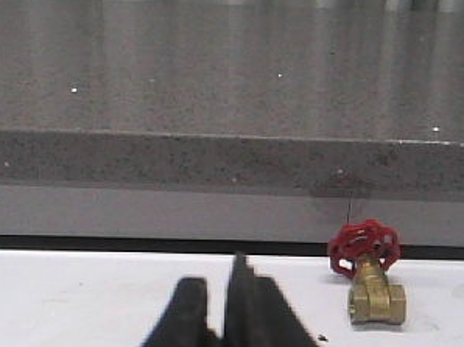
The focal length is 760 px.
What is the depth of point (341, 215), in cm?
58.6
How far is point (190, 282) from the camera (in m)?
0.13
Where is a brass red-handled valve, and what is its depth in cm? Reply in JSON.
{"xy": [362, 238], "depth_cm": 53.4}
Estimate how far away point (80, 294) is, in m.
0.52
